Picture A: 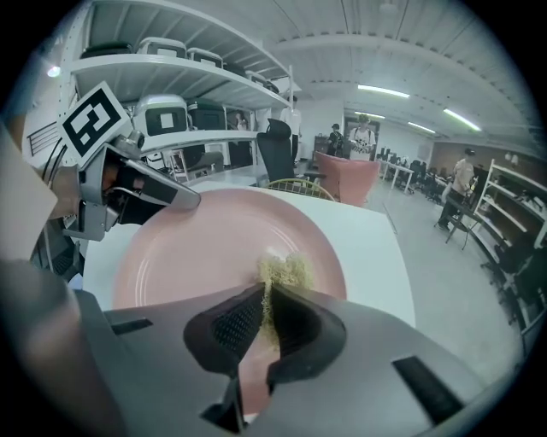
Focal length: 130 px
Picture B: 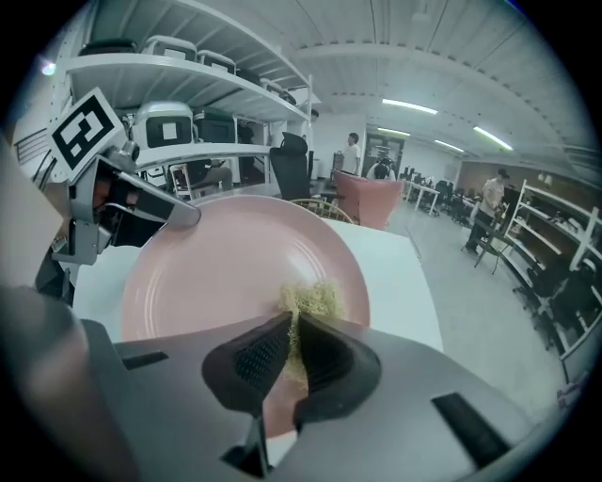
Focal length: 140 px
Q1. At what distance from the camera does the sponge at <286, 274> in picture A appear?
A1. Its depth is about 11.9 centimeters.

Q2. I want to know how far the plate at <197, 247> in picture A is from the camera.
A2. 15.8 centimeters from the camera.

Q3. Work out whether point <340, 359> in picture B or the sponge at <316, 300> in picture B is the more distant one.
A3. It would be the sponge at <316, 300> in picture B.

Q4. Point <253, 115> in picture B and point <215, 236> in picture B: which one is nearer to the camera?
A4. Going with point <215, 236> in picture B.

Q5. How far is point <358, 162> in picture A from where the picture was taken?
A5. Close to 95.5 centimeters.

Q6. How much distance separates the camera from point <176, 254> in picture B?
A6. The camera is 13.9 centimeters from point <176, 254> in picture B.

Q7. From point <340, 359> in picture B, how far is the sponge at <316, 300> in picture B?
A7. About 5.7 centimeters.

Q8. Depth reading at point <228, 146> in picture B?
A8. About 65.2 centimeters from the camera.

